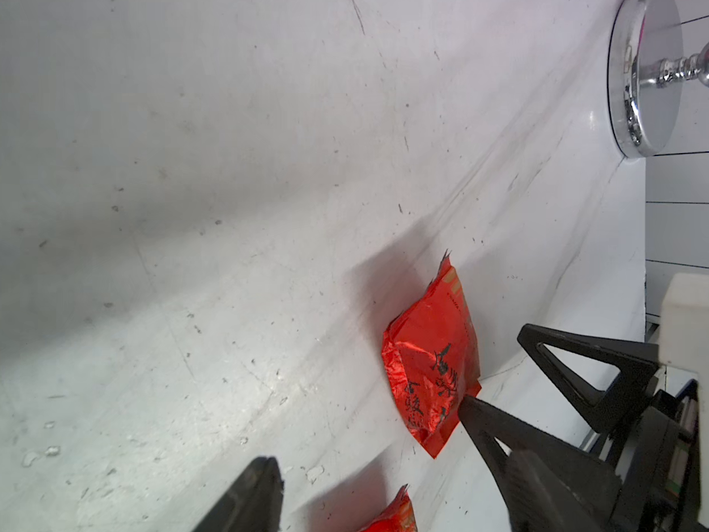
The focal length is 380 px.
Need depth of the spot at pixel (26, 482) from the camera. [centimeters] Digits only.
12.2
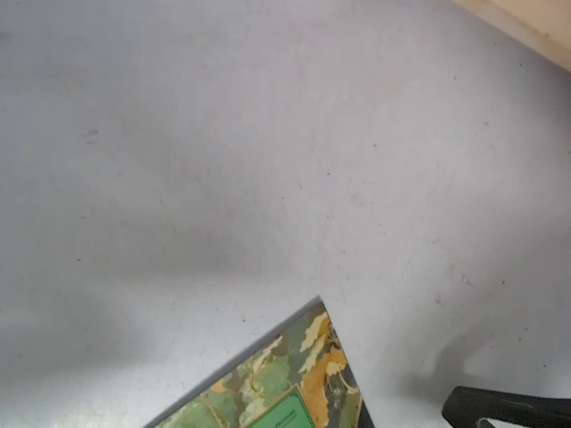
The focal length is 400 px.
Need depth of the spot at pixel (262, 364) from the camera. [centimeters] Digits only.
13.2
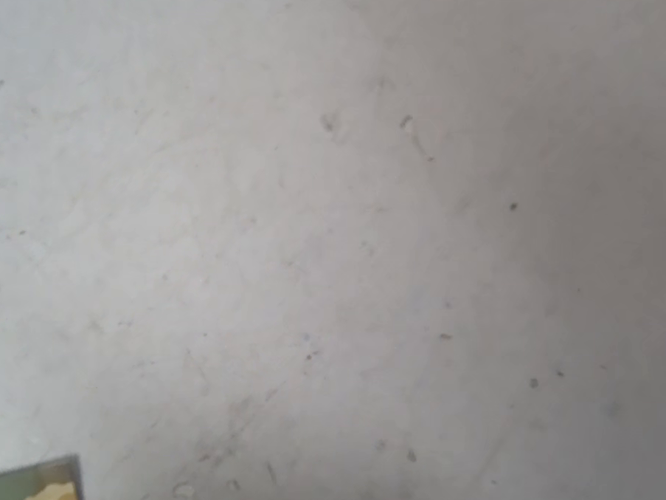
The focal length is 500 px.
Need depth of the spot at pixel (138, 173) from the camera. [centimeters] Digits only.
9.8
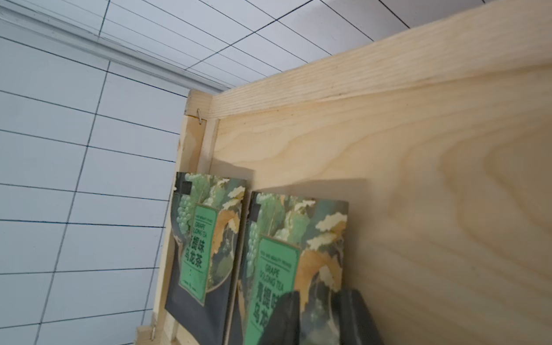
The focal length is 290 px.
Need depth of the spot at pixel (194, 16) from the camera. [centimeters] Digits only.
41.3
